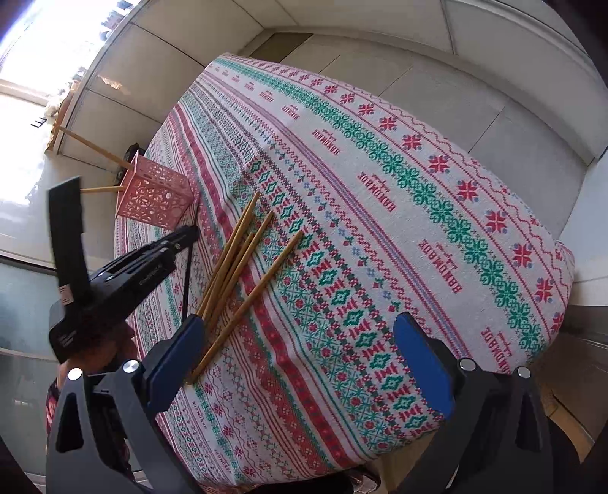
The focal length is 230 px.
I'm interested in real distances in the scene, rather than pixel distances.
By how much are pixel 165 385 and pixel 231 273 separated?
164mm

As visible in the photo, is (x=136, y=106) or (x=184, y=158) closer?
(x=184, y=158)

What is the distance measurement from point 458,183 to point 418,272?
6.8cm

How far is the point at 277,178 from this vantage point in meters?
0.221

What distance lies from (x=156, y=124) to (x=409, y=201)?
140.6 centimetres

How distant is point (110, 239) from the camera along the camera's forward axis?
0.727 meters

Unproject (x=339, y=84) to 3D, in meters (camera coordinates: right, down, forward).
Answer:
(0.043, -0.180, 0.203)

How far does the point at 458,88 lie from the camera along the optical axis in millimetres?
392

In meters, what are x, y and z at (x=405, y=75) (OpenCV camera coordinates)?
(0.305, -0.511, 0.480)

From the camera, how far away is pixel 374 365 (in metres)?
0.140

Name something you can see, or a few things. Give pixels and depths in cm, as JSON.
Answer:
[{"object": "wooden chopsticks", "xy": [243, 258], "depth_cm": 22.0}]

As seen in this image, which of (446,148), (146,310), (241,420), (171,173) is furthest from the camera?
(146,310)

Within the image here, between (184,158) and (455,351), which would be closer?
(455,351)

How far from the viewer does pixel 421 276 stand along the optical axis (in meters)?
0.135

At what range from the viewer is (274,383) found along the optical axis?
18.1 cm

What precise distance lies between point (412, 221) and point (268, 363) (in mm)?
162

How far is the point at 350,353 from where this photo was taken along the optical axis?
15.2 cm

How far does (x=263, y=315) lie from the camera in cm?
19.8
